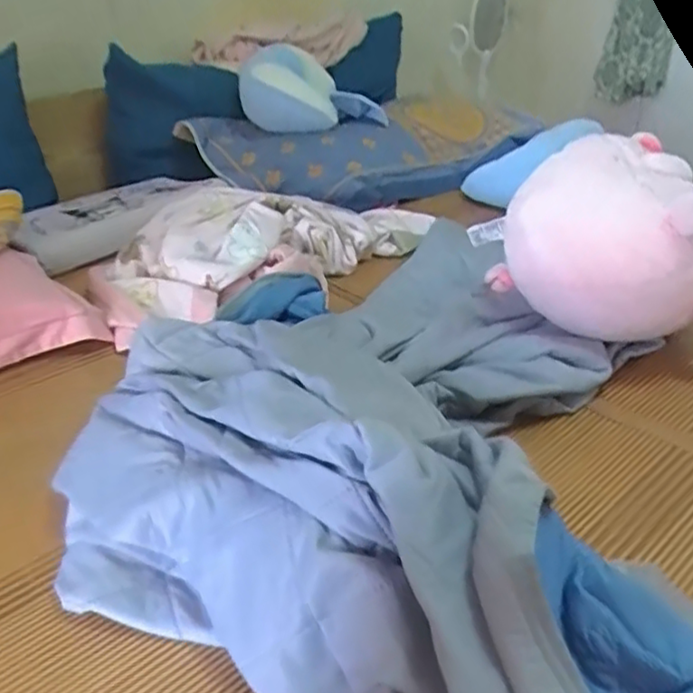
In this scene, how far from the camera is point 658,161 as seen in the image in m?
0.785

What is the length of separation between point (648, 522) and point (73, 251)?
40.65 inches

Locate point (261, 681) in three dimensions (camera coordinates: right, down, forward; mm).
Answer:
(-59, 232, 465)

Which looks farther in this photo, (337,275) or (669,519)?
(337,275)

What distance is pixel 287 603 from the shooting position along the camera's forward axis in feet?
1.533

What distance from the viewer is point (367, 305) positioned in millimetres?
906

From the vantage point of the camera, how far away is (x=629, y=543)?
0.589 metres

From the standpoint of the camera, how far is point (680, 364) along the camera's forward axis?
812 millimetres

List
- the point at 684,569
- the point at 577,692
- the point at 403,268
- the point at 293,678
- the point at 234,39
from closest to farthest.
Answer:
the point at 577,692 < the point at 293,678 < the point at 684,569 < the point at 403,268 < the point at 234,39

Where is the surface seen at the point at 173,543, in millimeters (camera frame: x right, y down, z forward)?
(-143, 162, 556)

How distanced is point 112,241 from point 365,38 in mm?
892

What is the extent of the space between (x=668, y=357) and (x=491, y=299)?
8.96 inches

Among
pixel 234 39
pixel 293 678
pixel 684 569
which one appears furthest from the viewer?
pixel 234 39

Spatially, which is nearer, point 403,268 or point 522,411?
point 522,411

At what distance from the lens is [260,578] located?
19.03 inches

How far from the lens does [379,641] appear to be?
0.437 meters

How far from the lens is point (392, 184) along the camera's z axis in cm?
132.6

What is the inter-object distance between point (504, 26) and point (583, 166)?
164.6 centimetres

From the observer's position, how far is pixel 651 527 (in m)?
0.604

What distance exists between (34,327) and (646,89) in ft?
6.760

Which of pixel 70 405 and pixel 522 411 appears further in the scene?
pixel 70 405

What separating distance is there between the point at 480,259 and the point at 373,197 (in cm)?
37.9

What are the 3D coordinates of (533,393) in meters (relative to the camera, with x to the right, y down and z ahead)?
(0.202, 0.051, 0.728)
